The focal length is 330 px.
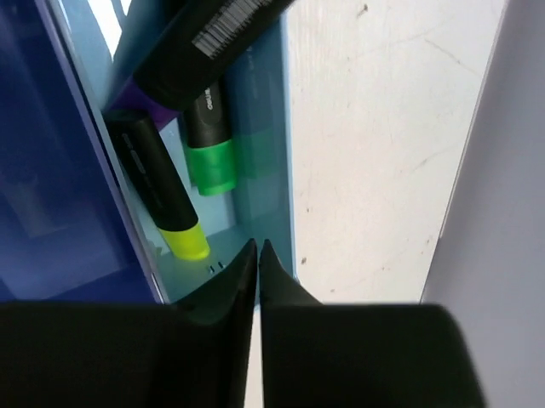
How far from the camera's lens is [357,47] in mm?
231

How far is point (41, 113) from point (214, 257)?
123 mm

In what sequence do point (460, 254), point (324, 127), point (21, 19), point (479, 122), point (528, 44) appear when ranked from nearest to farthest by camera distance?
point (21, 19) → point (324, 127) → point (528, 44) → point (479, 122) → point (460, 254)

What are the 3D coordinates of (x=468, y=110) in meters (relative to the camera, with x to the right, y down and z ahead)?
(0.200, -0.101, 0.337)

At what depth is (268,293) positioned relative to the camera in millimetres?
87

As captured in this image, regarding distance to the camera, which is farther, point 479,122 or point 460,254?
point 460,254

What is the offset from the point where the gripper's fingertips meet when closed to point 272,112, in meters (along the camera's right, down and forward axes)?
(0.006, -0.061, 0.003)

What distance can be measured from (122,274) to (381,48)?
0.781ft

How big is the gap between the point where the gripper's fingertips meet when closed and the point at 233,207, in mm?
93

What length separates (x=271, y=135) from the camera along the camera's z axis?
16.2 centimetres

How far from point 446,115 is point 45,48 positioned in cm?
32.2

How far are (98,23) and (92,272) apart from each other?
0.455 ft

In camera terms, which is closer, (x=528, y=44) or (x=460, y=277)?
(x=528, y=44)

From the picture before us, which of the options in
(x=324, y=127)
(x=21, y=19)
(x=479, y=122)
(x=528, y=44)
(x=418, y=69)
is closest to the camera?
(x=21, y=19)

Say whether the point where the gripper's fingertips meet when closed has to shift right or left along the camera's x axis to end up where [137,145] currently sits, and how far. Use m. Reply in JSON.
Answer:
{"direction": "left", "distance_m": 0.056}

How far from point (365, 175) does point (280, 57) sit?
0.626 feet

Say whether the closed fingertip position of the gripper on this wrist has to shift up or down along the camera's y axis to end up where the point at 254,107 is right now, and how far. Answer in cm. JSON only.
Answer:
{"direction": "up", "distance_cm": 6.7}

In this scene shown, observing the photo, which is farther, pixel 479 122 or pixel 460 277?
pixel 460 277

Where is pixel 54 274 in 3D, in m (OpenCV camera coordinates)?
(-0.127, 0.038, 0.192)

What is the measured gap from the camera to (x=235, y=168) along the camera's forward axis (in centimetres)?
20.8

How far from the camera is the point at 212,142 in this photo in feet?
0.619

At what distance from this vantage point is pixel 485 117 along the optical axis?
355 millimetres

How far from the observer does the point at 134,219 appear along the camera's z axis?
12.8 centimetres

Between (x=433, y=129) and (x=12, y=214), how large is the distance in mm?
336

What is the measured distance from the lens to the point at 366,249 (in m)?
0.360

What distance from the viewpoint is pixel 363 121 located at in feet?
0.880

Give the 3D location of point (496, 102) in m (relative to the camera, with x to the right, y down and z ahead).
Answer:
(0.234, -0.112, 0.345)
